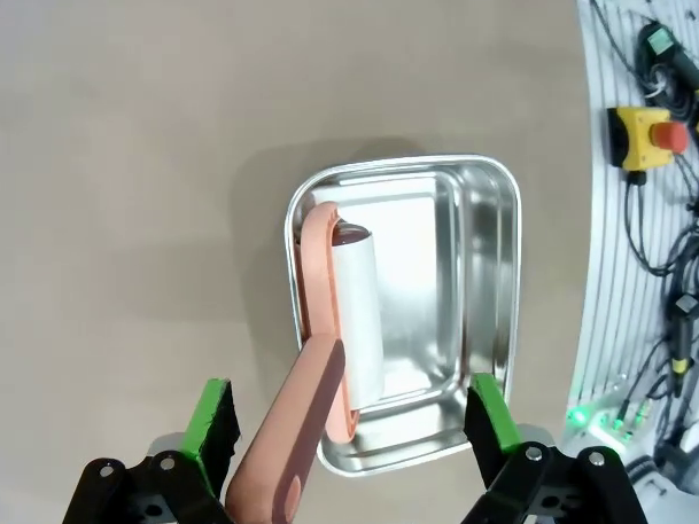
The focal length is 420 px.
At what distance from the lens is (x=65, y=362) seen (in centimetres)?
22.8

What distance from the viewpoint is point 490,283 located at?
0.250 metres

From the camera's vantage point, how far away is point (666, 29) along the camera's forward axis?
0.383 meters

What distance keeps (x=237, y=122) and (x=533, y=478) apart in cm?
21.9

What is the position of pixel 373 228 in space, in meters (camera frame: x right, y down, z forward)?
(0.015, -0.021, 0.256)

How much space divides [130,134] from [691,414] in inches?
43.14

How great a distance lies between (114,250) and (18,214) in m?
0.071

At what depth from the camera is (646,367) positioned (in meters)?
0.572

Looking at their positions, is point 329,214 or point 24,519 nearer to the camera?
point 329,214

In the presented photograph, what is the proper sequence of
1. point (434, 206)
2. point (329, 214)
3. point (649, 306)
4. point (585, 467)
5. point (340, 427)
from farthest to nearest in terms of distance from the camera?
point (649, 306) > point (434, 206) > point (340, 427) > point (329, 214) > point (585, 467)

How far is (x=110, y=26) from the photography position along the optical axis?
0.617 feet

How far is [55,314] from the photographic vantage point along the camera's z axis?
0.719 feet

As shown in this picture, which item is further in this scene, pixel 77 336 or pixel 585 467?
pixel 77 336

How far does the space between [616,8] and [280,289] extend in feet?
1.867

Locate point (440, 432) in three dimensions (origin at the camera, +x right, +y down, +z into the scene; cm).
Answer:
(6.2, 11.6, 26.2)

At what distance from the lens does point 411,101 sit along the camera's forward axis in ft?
0.796

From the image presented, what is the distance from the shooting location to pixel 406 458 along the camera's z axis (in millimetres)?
243

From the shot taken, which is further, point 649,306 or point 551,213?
point 649,306

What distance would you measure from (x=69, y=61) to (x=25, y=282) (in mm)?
140

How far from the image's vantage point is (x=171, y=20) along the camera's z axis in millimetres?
197

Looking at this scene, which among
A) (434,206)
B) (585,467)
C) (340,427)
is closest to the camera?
(585,467)

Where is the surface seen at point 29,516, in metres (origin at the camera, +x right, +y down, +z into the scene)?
(-0.292, 0.231, 0.244)

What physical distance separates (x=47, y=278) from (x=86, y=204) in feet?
0.181
